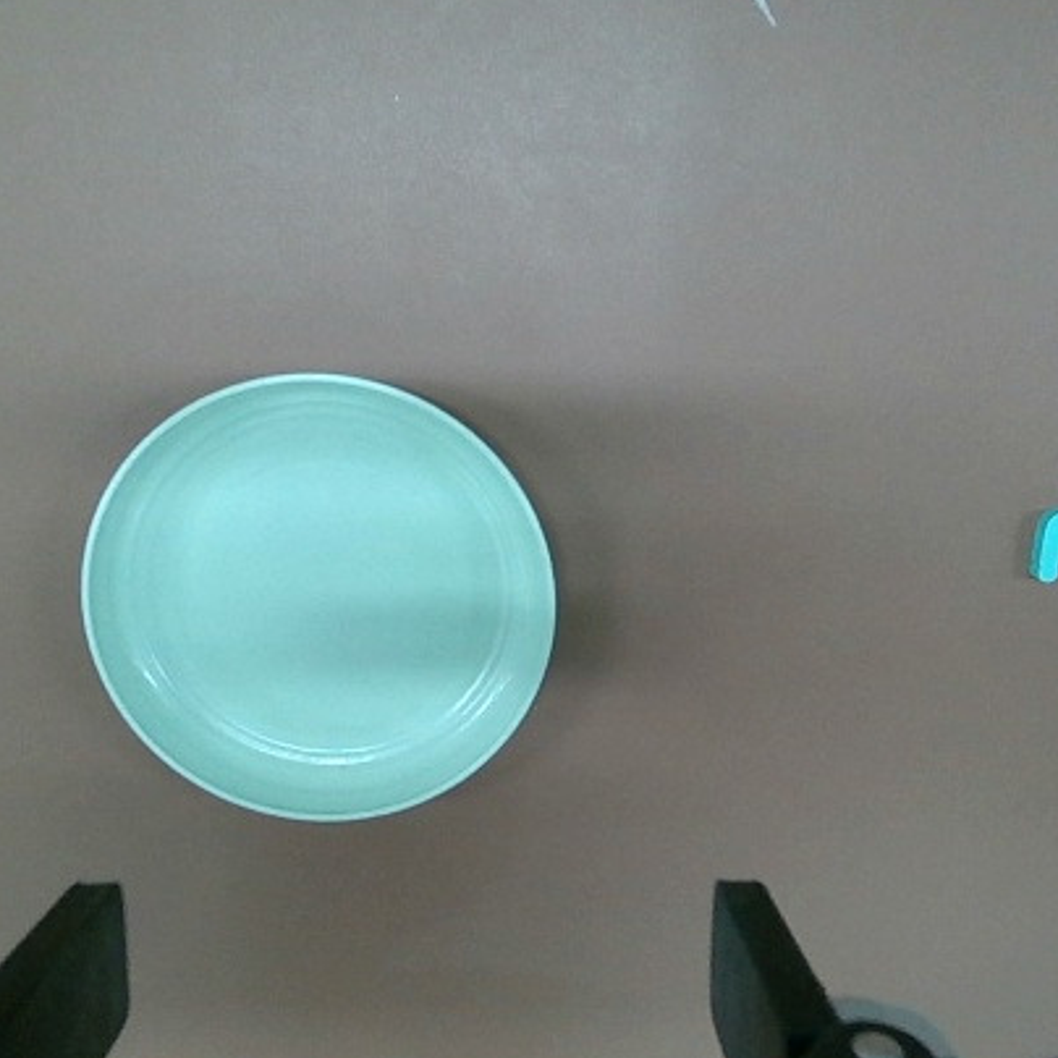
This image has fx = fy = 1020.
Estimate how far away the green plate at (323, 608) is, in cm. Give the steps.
Physical size: about 19.6 cm
Edges: (82, 597), (553, 597)
Size in the image = 553 - 82 = 471 px
Distance = focal length * physical size / size in the image = 1020 * 19.6 / 471 = 42.4 cm
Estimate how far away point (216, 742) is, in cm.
45.2
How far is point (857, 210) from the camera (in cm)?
41.2
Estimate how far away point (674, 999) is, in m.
0.51
